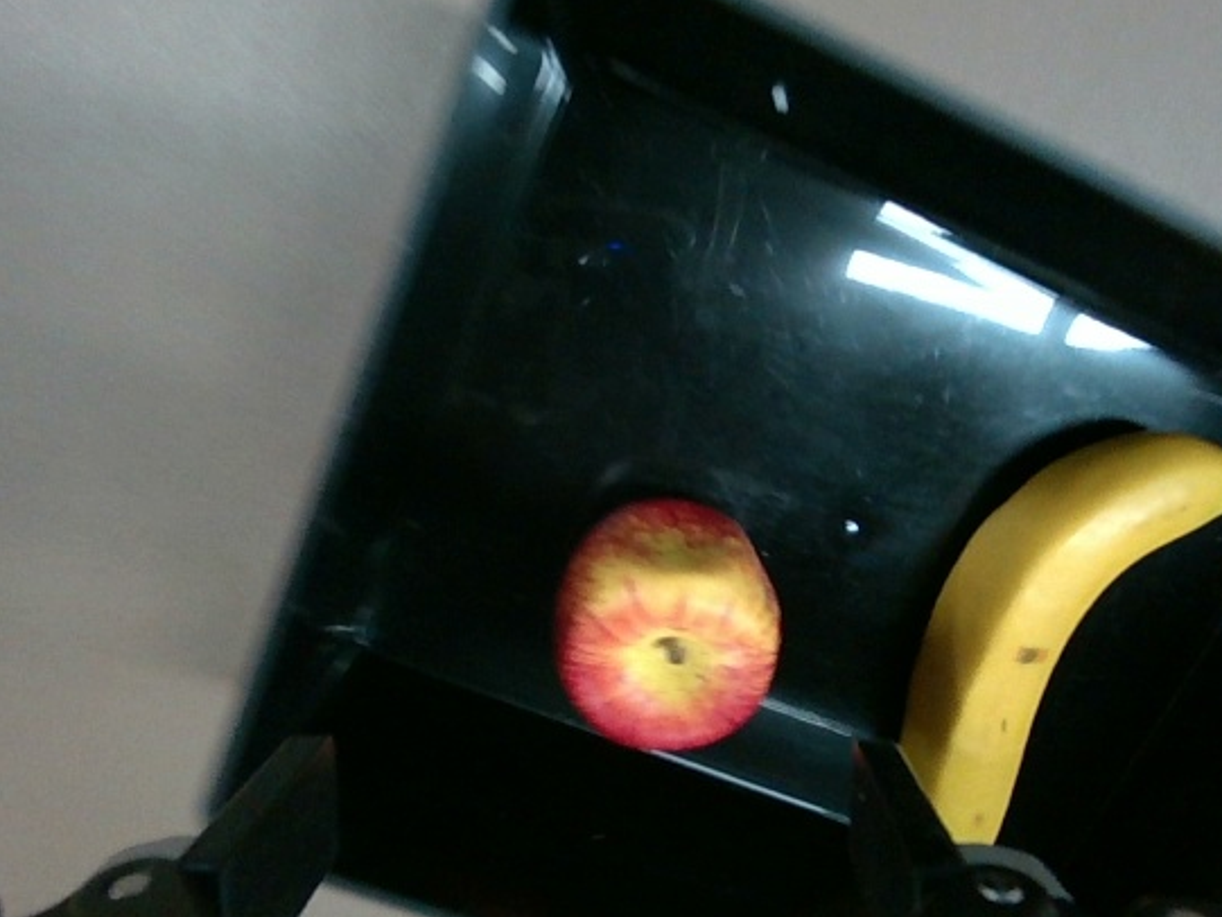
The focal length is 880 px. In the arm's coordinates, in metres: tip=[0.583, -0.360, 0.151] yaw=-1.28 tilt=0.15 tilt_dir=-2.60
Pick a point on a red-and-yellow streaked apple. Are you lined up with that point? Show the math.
Red-and-yellow streaked apple: pixel (669, 622)
Where the gripper would land: (601, 596)
Gap right in the image: about 0.020 m
Gap up in the image: about -0.007 m
Image right, in the arm's axes = (cos(yaw), sin(yaw)) = (cos(-1.28), sin(-1.28)) = (0.287, -0.958)
Image up, in the arm's axes = (-sin(yaw), cos(yaw)) = (0.958, 0.287)
Move = gap right * image right + gap up * image up = 0.020 * (0.287, -0.958) + (-0.007) * (0.958, 0.287) = (-0.001, -0.021) m
Target = tip + move = (0.583, -0.360) + (-0.001, -0.021) = (0.582, -0.381) m
Distance to move = sqrt((-0.001)^2 + (-0.021)^2) = 0.021 m
Lined up (within 0.02 m)? 0.021 >= 0.02, so no
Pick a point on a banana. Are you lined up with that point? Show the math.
Banana: pixel (1121, 498)
Where the gripper would land: (601, 596)
Gap right in the image: about 0.168 m
Gap up in the image: about 0.018 m
Image right, in the arm's axes = (cos(yaw), sin(yaw)) = (cos(-1.28), sin(-1.28)) = (0.287, -0.958)
Image up, in the arm's axes = (-sin(yaw), cos(yaw)) = (0.958, 0.287)
Move = gap right * image right + gap up * image up = 0.168 * (0.287, -0.958) + 0.018 * (0.958, 0.287) = (0.065, -0.156) m
Target = tip + move = (0.583, -0.360) + (0.065, -0.156) = (0.648, -0.516) m
Distance to move = sqrt(0.065^2 + (-0.156)^2) = 0.169 m
Lined up (within 0.02 m)? 0.169 >= 0.02, so no
